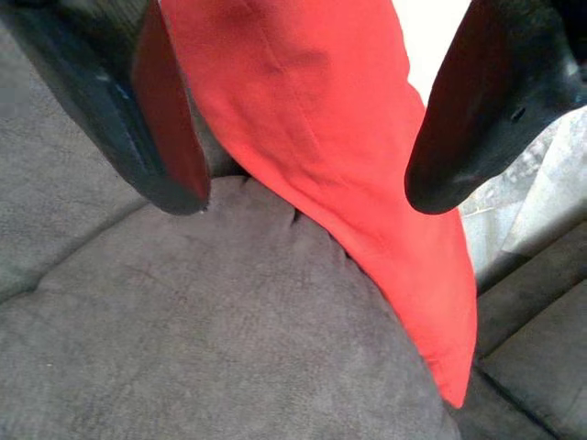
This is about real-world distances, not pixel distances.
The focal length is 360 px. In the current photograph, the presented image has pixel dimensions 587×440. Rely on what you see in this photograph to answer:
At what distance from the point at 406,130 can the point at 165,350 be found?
0.517 ft

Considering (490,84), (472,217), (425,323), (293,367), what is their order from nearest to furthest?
(490,84) → (293,367) → (425,323) → (472,217)

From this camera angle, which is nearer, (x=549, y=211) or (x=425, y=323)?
(x=425, y=323)

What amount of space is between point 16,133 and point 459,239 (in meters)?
0.271

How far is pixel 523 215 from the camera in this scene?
1.027 meters

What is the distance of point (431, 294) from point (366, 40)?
0.163m

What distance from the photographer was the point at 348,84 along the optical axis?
0.160 m

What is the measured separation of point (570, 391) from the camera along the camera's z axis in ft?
2.148

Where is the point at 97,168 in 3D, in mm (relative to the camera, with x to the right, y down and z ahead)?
(-114, -29, 210)

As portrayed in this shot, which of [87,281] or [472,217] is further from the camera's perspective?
[472,217]

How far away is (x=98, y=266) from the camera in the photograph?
0.196 meters

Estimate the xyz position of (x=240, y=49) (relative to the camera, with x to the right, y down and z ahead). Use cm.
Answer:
(-2.3, -7.0, 15.0)

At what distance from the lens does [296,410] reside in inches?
6.69

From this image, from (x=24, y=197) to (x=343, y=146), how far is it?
17.5 cm

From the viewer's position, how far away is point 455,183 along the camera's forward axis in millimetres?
80

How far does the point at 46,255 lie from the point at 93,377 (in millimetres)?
90

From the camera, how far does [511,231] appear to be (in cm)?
103.3

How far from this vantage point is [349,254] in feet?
0.696

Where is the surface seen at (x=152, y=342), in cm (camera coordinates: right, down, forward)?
(-6.6, 5.8, 16.8)

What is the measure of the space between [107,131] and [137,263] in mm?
143

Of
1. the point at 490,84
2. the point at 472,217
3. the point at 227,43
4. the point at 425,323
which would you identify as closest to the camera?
the point at 490,84

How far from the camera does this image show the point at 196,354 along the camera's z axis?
0.548ft

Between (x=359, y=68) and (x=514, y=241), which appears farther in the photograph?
(x=514, y=241)
